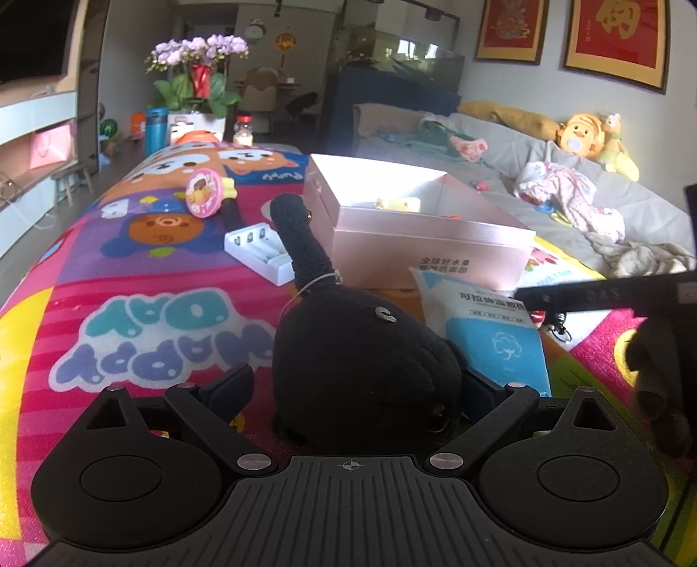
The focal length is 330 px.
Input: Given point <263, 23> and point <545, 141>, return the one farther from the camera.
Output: point <263, 23>
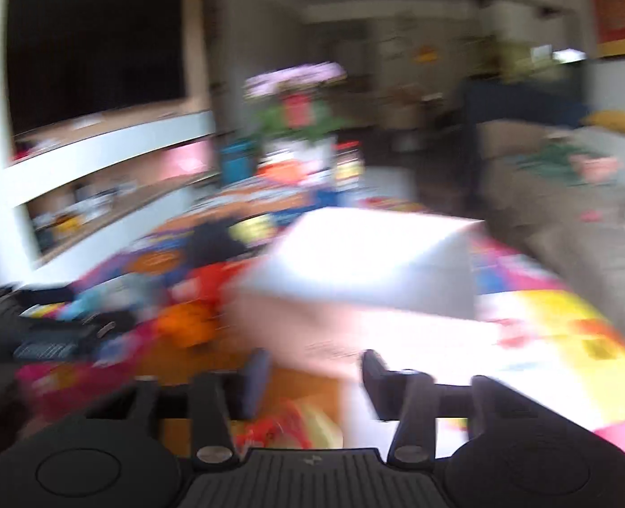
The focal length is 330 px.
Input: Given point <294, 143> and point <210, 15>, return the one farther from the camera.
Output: point <210, 15>
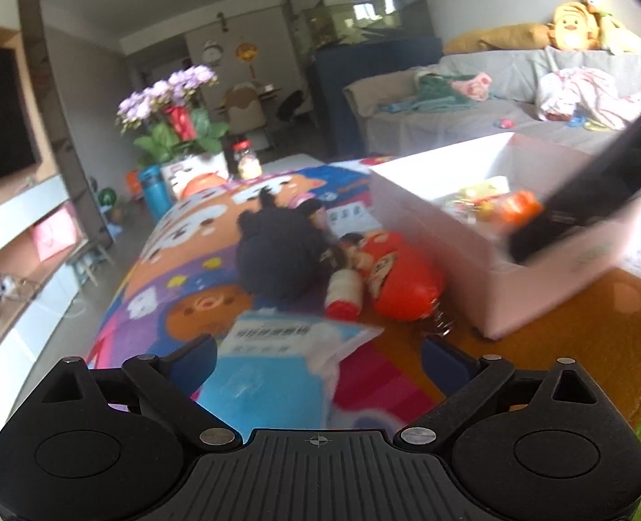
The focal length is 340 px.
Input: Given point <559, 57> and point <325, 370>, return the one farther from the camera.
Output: point <559, 57>
